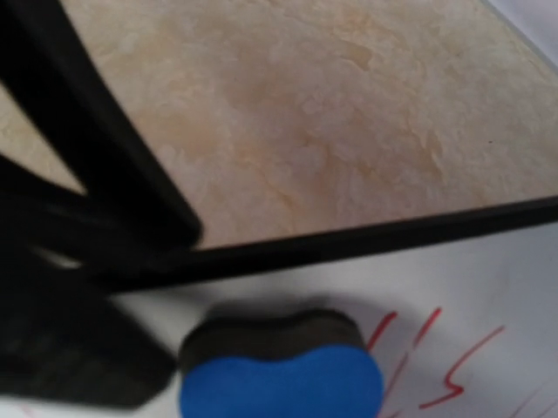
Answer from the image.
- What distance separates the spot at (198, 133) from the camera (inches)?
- Looks like 14.1 in.
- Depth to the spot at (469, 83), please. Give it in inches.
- 16.2 in, roughly.
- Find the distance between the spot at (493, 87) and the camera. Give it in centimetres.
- About 41.3 cm.
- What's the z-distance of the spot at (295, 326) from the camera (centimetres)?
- About 8.3 cm.
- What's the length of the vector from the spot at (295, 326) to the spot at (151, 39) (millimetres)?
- I'd say 372 mm.
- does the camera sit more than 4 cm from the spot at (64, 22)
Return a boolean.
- true
